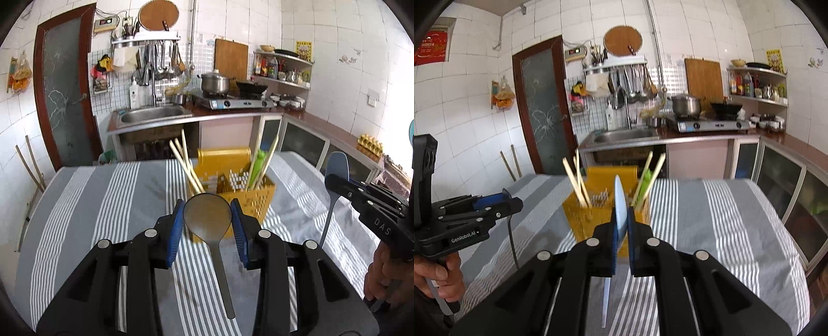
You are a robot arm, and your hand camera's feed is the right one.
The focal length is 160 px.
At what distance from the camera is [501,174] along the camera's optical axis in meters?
1.416

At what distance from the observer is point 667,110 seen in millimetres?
1436

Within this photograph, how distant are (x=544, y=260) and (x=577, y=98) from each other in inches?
62.03

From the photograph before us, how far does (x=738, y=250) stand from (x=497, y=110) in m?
2.172

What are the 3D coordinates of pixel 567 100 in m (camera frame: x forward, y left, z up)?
(1.438, 0.543, 0.701)

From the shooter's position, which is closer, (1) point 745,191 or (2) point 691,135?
(1) point 745,191

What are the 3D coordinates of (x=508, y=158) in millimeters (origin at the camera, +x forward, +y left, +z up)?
(1565, 1350, 138)

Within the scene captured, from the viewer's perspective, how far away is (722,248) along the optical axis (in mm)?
256

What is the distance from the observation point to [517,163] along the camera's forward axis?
1685 mm

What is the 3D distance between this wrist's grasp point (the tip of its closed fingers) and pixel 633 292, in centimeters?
20.1

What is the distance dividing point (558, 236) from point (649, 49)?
1.635 metres

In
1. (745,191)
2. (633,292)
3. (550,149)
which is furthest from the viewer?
(550,149)

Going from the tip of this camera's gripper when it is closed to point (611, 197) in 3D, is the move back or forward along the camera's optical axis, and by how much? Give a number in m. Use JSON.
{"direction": "forward", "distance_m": 0.199}

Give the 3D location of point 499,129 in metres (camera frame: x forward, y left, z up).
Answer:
(1.399, 1.401, 0.470)

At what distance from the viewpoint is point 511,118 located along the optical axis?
1490 mm

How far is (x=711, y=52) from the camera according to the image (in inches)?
45.54

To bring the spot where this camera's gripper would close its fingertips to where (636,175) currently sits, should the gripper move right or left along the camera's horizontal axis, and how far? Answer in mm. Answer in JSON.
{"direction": "right", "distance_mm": 27}

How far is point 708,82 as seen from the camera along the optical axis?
1285mm

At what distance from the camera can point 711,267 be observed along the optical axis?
0.176ft

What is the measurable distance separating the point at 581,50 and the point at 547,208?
4.783ft

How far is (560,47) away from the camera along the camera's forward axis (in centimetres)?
117.6

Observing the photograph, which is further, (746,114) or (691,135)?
(746,114)

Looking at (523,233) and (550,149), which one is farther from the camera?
(550,149)

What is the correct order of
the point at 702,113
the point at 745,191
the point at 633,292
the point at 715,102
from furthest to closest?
1. the point at 702,113
2. the point at 715,102
3. the point at 745,191
4. the point at 633,292

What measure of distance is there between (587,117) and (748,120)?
172.1 centimetres

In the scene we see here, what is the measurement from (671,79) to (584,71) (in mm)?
849

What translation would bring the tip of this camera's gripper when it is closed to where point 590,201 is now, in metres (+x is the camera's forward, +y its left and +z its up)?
(0.214, 0.069, -0.033)
